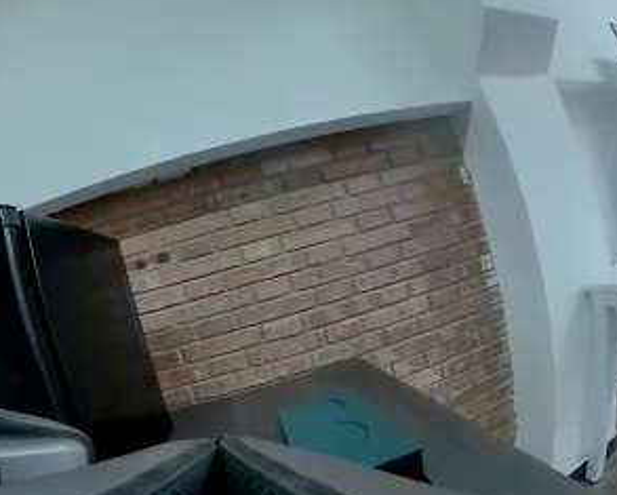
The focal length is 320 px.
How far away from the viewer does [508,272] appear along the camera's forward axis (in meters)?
1.06

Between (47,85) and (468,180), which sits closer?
(47,85)

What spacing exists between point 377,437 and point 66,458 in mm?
398

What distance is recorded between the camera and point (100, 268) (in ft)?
1.60

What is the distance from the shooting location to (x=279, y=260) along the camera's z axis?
0.93 meters

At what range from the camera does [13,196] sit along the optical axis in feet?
2.08

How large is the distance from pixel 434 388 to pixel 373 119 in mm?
869

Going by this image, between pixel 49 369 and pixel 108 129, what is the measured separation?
0.69 meters

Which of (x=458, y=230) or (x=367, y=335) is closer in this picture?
(x=367, y=335)

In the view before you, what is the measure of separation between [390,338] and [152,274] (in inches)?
29.47

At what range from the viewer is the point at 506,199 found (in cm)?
100.3

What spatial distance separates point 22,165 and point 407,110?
1137 millimetres

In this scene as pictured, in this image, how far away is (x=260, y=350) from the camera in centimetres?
88.3

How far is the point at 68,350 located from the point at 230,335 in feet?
1.88

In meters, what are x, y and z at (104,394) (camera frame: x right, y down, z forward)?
(-0.288, 0.215, 0.367)

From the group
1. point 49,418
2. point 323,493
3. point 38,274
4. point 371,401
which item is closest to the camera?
point 323,493

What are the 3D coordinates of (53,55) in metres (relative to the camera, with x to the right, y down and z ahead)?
(-0.732, -0.623, 0.704)

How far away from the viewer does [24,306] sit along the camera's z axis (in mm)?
262

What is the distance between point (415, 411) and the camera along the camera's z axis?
0.56 m

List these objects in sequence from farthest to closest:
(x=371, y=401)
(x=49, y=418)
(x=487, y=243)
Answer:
1. (x=487, y=243)
2. (x=371, y=401)
3. (x=49, y=418)

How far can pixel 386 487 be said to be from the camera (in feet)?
0.22

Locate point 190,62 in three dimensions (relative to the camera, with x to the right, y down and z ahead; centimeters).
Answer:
(-30.6, -53.4, 80.0)
